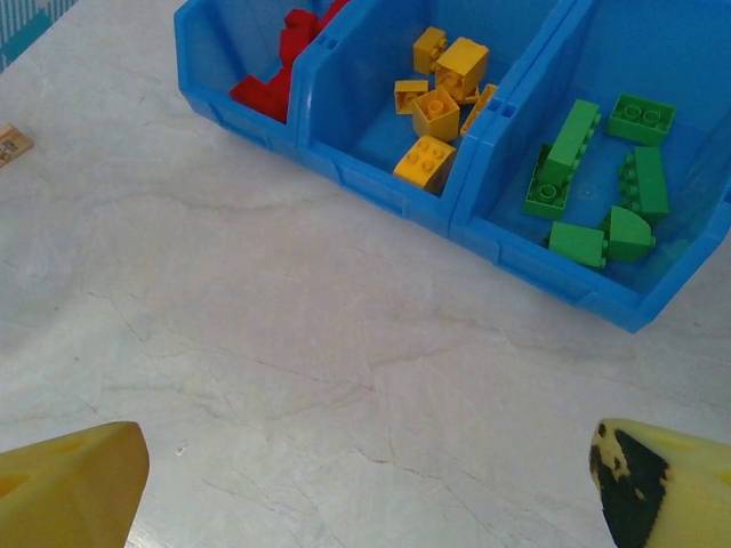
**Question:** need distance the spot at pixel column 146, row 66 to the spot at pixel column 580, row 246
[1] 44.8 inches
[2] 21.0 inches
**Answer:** [2]

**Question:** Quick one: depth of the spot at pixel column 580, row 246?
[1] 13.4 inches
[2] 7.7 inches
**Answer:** [1]

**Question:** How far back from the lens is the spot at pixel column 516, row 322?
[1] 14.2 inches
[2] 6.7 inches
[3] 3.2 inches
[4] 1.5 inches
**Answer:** [1]

